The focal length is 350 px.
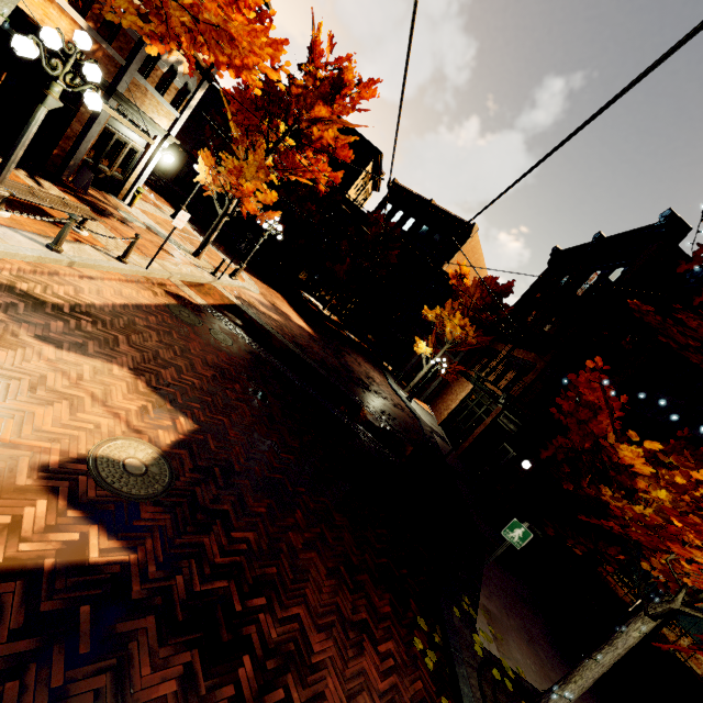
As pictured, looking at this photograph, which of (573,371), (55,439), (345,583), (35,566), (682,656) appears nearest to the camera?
(35,566)

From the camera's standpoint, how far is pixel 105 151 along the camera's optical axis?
1273cm

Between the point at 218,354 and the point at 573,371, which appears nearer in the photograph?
the point at 218,354

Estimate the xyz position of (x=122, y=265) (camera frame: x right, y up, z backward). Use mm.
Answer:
(-5905, 2223, -9062)

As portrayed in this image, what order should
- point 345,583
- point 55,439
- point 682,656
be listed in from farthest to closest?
1. point 682,656
2. point 345,583
3. point 55,439

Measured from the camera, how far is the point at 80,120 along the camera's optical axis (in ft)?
36.9

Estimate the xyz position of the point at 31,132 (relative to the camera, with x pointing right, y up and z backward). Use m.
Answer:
(-5.17, 3.54, -5.68)

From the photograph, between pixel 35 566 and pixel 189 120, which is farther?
pixel 189 120

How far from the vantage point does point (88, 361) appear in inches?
214

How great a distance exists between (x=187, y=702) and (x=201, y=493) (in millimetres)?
2254

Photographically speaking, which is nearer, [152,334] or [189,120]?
[152,334]

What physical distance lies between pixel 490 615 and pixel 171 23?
1223 cm

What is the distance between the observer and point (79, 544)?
3307mm

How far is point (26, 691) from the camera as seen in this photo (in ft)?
7.77

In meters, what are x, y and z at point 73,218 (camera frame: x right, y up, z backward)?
(-5.65, 2.71, -7.13)

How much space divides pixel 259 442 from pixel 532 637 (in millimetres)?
7309

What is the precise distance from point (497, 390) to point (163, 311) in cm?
1780

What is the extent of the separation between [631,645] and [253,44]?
10849mm

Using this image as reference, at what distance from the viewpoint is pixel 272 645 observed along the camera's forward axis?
3.77 meters

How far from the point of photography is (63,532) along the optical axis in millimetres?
3295

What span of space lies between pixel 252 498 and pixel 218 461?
31.2 inches

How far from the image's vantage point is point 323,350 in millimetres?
18406

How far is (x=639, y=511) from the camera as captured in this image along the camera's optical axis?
4.14 metres
